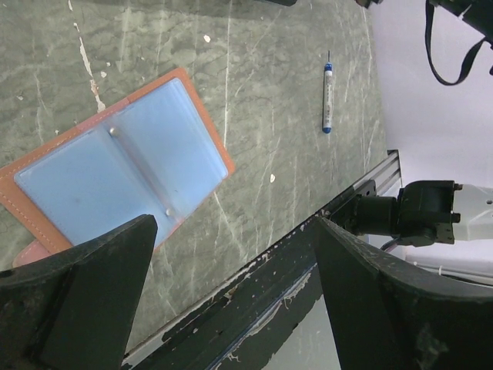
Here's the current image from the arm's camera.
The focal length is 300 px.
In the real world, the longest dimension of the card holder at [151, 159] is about 5 inches.
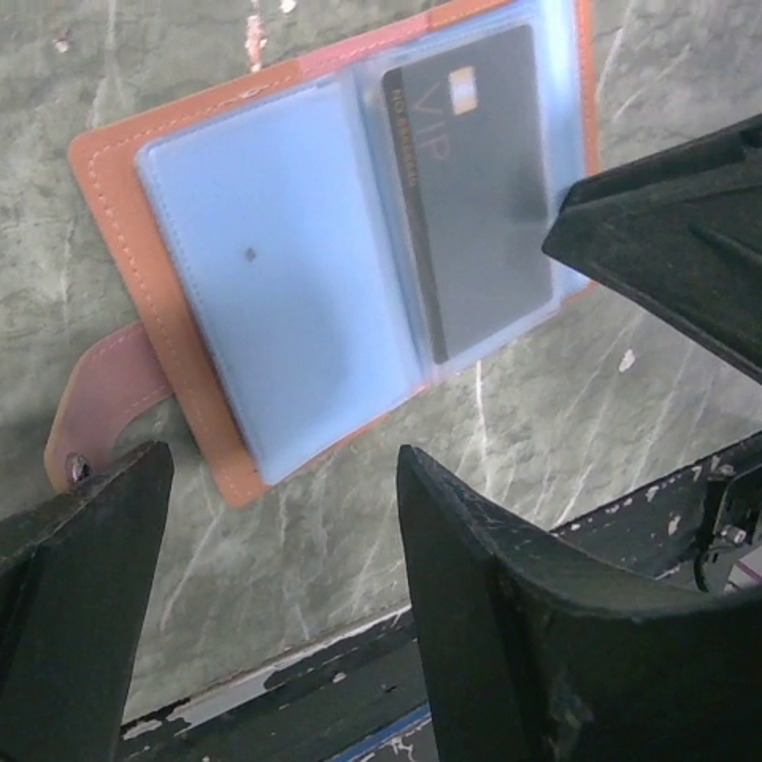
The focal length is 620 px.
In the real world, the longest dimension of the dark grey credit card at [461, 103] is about 3 inches.
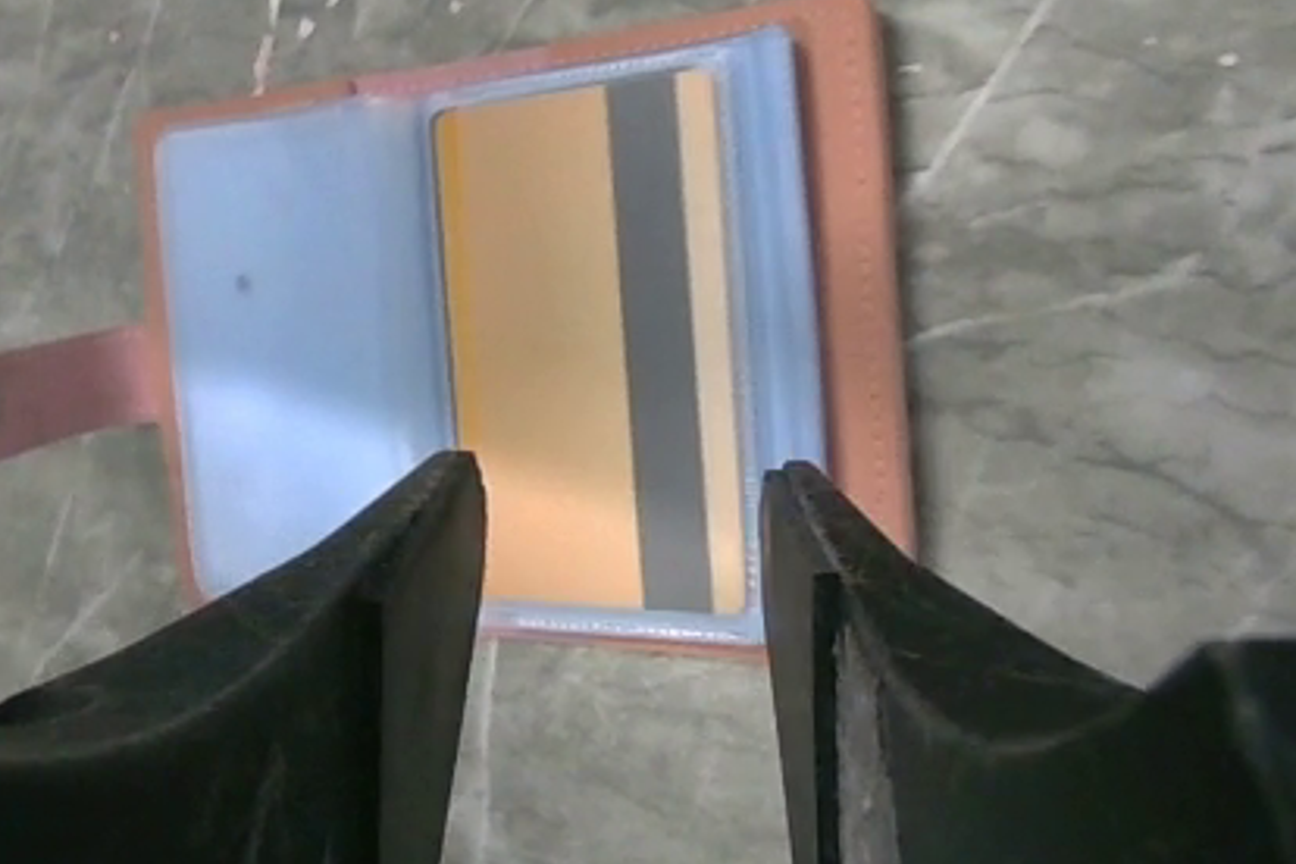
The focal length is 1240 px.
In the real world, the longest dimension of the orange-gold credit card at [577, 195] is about 3 inches.
